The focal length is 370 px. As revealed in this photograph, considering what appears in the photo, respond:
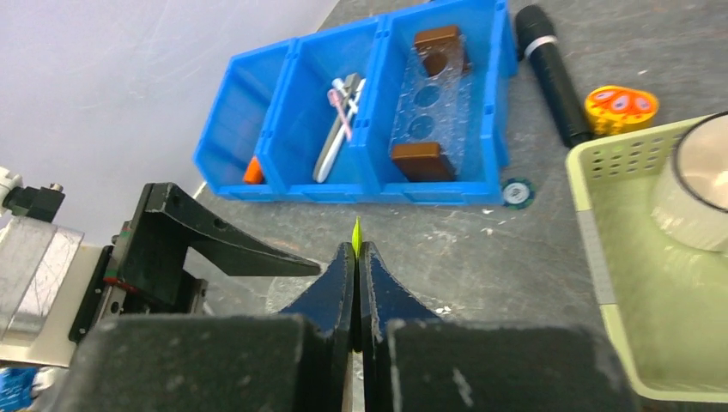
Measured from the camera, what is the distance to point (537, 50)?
0.45m

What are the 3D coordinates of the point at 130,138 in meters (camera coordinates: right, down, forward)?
(-0.423, -0.125, 0.670)

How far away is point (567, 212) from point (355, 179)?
280 millimetres

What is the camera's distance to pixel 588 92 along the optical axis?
43.6 cm

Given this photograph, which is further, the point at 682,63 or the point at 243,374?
the point at 682,63

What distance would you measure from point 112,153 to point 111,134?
0.04 metres

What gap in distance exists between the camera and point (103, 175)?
2.195ft

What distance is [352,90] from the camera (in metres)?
0.59

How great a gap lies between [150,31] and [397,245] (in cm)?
54.5

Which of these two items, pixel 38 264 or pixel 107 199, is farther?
pixel 107 199

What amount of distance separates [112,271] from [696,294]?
44.5 cm

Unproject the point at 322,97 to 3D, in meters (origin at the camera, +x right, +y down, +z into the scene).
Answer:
(-0.065, -0.179, 0.603)

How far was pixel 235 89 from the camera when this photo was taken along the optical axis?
2.096ft

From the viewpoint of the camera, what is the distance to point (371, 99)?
0.44 m

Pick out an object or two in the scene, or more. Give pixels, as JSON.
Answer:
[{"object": "tube", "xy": [356, 233]}]

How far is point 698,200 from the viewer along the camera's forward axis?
269 millimetres

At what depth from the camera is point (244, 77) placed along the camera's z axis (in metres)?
0.65

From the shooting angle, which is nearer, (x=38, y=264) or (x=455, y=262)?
(x=38, y=264)
